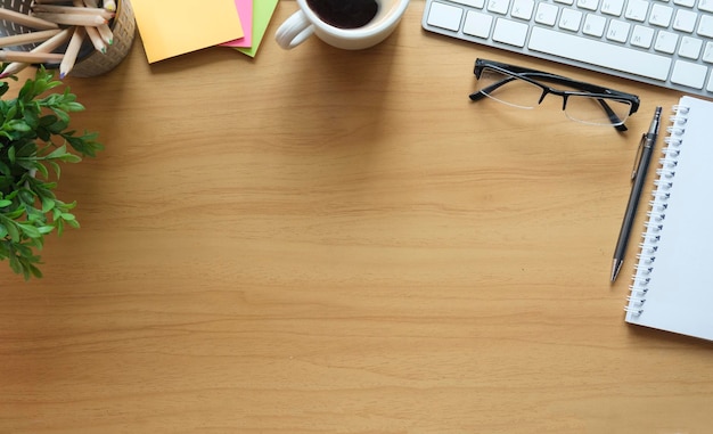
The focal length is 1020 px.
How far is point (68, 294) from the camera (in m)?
0.805
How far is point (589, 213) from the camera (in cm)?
79.2
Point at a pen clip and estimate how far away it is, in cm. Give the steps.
Pixel: (638, 157)
Opposite edges: (632, 180), (645, 133)
Span in the image = √((645 − 632)² + (180 − 133)²) = 49 px
True span ≈ 3.7 cm
Distance = focal length × true span / span in the image = 1020 × 3.7 / 49 = 77.0 cm
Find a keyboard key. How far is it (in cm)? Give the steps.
Pixel: (599, 54)
Opposite edges: (530, 37), (669, 70)
Span in the image = √((669 − 530)² + (70 − 37)²) = 143 px
True span ≈ 10.9 cm
Distance = focal length × true span / span in the image = 1020 × 10.9 / 143 = 77.7 cm
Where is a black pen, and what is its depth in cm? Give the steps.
Pixel: (634, 191)
Opposite edges: (612, 280), (657, 107)
Span in the image = √((657 − 612)² + (280 − 107)²) = 179 px
True span ≈ 13.8 cm
Distance = focal length × true span / span in the image = 1020 × 13.8 / 179 = 78.6 cm
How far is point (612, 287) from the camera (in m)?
0.793
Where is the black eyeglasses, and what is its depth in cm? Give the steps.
Pixel: (535, 92)
Opposite edges: (475, 75), (634, 112)
Span in the image = √((634 − 475)² + (112 − 75)²) = 163 px
True span ≈ 12.7 cm
Distance = focal length × true span / span in the image = 1020 × 12.7 / 163 = 79.5 cm
